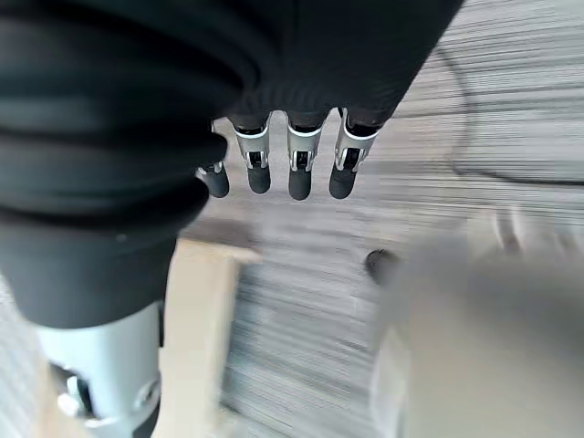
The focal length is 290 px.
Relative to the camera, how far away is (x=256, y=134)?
0.137 meters

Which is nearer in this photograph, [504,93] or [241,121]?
[241,121]

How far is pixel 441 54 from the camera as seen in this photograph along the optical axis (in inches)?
19.53

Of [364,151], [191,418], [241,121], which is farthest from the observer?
[191,418]

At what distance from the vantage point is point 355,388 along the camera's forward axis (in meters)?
0.542

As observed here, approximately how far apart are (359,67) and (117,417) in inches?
3.90

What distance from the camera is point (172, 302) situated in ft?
1.786

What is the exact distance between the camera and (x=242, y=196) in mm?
669

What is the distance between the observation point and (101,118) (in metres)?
0.039

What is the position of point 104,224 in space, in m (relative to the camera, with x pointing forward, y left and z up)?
(0.046, 0.028, 0.001)

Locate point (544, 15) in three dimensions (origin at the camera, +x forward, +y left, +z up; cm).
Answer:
(43.1, -40.8, 33.5)

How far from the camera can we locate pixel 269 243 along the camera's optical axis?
63.2 centimetres

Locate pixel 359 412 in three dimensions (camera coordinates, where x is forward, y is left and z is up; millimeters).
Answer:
(534, -150, -332)

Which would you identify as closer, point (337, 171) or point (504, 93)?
point (337, 171)

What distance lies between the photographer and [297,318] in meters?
0.599

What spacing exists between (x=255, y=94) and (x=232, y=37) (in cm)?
2.1

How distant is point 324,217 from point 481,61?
361mm

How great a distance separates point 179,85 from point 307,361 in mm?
615

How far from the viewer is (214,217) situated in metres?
0.698

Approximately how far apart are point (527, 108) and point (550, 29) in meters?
0.124

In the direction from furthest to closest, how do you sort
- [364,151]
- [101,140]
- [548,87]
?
[548,87], [364,151], [101,140]

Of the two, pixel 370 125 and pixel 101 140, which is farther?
pixel 370 125

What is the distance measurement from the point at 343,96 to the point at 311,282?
0.535 m
